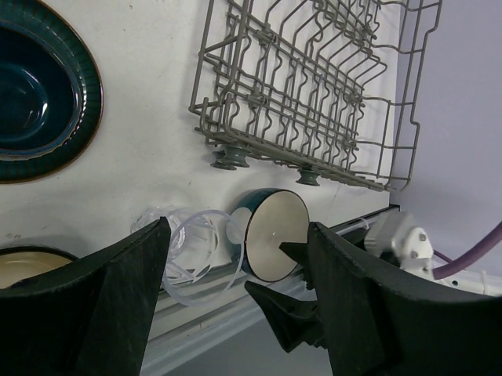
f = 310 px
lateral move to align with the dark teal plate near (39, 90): 159 mm left
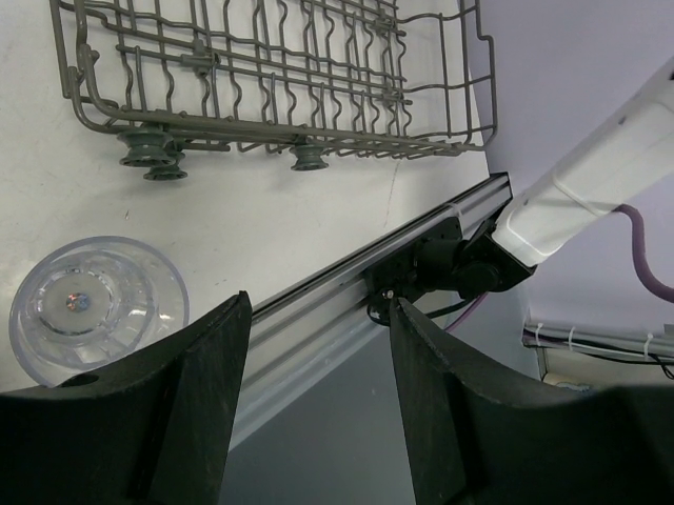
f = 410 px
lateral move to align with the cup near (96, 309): 162 mm left
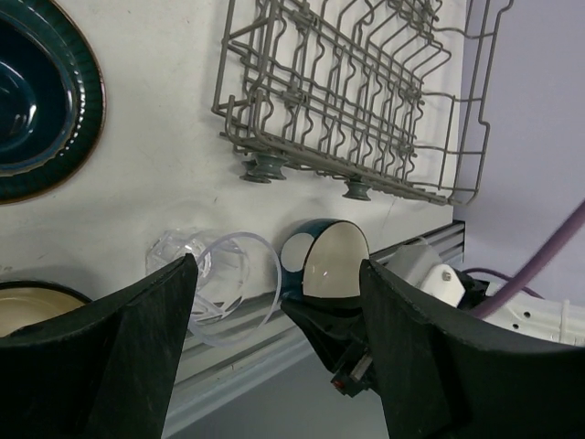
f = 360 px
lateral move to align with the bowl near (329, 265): 49 mm right
